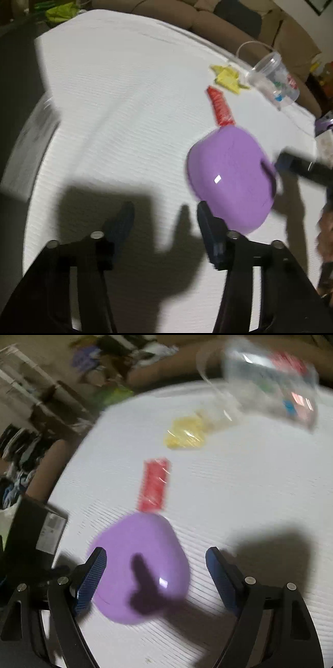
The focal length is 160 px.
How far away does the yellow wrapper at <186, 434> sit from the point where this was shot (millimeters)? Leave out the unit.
211
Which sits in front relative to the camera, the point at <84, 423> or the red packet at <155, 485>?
red packet at <155, 485>
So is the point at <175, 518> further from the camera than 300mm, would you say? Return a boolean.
False
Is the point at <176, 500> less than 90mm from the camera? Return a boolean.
False
